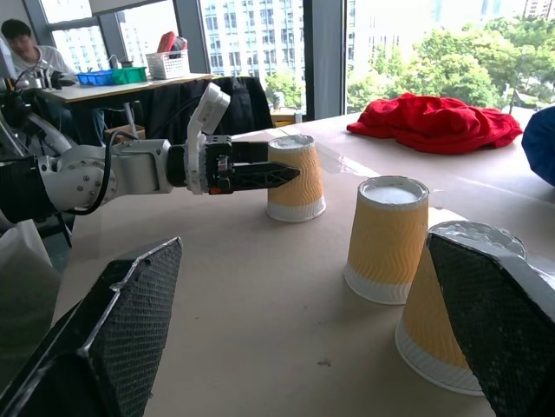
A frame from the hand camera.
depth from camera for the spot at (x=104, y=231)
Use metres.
About 0.411 m.
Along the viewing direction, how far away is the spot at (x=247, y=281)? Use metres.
About 0.313 m.
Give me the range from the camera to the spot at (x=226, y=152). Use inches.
About 14.3 in.
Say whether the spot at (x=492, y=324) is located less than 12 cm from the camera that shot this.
Yep.
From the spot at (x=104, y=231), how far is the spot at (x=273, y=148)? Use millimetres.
About 225 mm.
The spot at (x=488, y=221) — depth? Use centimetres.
About 36.1 cm.
